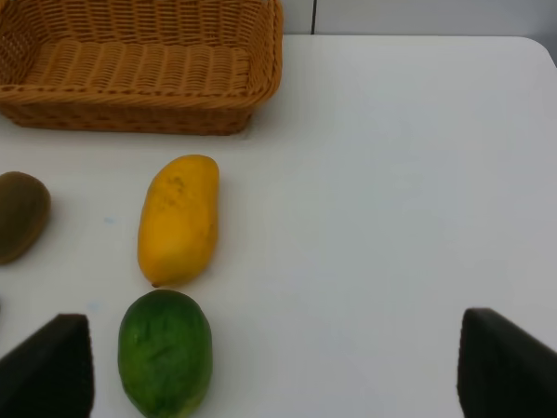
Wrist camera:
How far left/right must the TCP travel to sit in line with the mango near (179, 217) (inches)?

left 2.4 inches

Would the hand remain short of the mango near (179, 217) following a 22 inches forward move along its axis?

no

